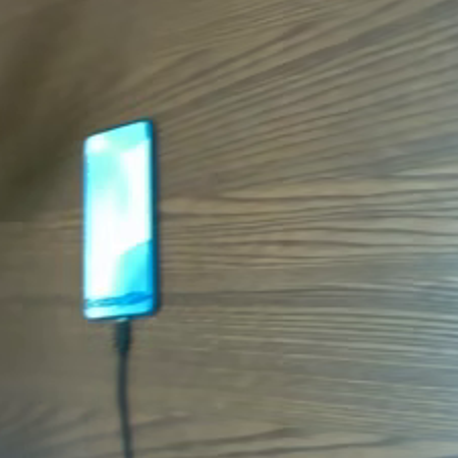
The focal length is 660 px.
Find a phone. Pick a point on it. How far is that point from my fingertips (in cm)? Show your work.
Where the fingertips would meet: at (275, 436), depth ≈ 9.5 cm
Phone: at (123, 147), depth ≈ 54.7 cm
Ahead = object depth − fingertip depth = 54.7 − 9.5 = 45.2 cm
Right of the fingertips ≈ -12.7 cm
Down from the fingertips ≈ -7.3 cm
Distance = √(ahead² + right² + down²) = √(45.2² + (-12.7)² + (-7.3)²) = 47.5 cm
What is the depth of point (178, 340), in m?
0.495
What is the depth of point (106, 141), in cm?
55.7
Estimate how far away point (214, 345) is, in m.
0.479
